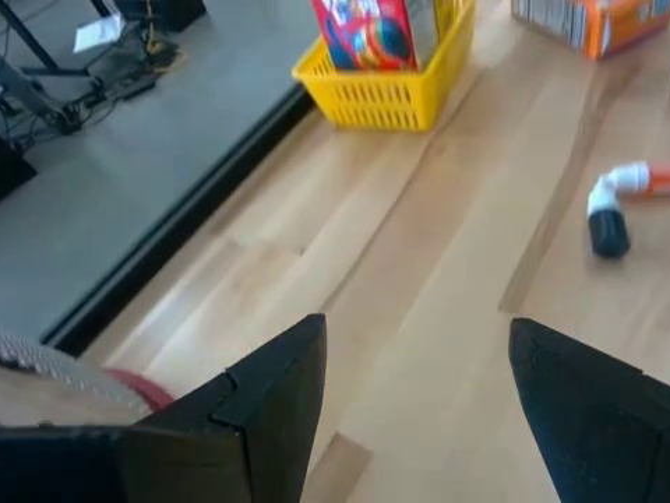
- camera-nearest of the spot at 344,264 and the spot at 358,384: The spot at 358,384
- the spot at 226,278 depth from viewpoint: 0.32 m
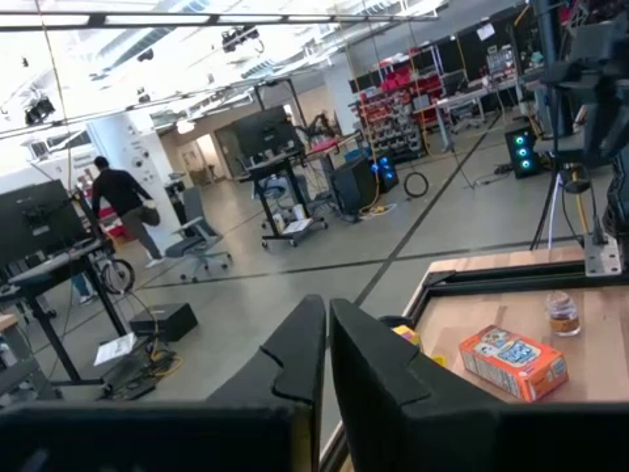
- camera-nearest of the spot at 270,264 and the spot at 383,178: The spot at 270,264
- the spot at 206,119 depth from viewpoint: 5.11 m
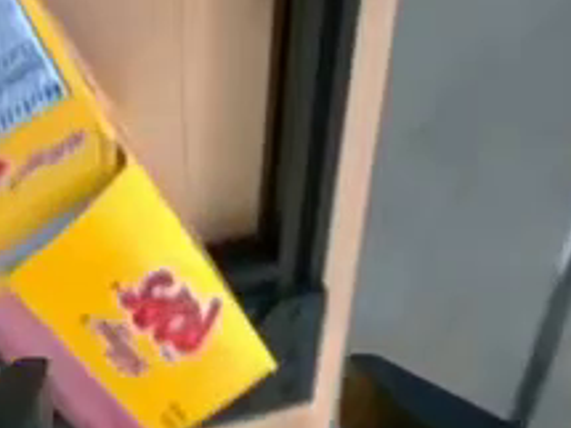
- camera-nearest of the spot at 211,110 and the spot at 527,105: The spot at 211,110
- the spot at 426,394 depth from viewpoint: 0.10 m
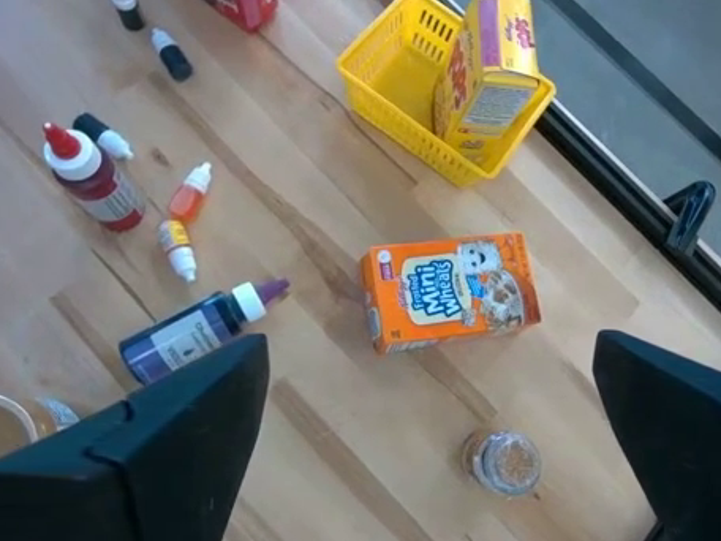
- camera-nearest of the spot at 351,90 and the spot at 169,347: The spot at 169,347
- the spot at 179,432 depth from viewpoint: 0.07 m
